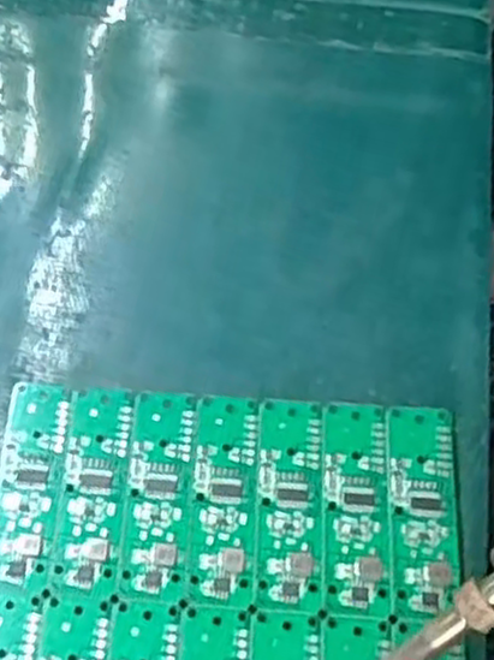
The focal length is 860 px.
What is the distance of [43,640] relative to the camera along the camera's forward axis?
0.878 feet

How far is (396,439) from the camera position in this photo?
0.978 feet

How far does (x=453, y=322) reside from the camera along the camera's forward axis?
32.7cm

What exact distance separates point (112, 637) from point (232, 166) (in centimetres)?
18.4

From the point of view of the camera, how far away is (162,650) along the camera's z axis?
26.9cm

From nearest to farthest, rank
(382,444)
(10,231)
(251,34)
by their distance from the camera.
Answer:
(382,444), (10,231), (251,34)

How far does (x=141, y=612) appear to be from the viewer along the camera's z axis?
0.27m

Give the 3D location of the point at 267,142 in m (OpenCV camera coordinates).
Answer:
(0.008, -0.078, 0.356)

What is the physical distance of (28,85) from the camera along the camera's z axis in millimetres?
360

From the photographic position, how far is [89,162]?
0.35m

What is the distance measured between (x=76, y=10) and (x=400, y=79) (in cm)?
14.7

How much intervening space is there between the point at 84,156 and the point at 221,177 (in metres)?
0.06

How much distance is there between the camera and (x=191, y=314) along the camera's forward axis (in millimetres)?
325

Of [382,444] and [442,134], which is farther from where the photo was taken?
[442,134]

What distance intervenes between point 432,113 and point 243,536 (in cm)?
19.2

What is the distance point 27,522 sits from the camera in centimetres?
28.1

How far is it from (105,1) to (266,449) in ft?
0.71

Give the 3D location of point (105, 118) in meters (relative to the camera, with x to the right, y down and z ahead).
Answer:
(-0.060, -0.090, 0.359)

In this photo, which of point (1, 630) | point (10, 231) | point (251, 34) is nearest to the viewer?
point (1, 630)

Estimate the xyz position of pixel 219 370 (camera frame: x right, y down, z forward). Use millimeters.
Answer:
(-10, 15, 318)

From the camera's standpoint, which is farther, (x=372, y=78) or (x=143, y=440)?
(x=372, y=78)

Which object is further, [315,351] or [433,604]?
[315,351]

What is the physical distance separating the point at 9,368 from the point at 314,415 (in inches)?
4.42
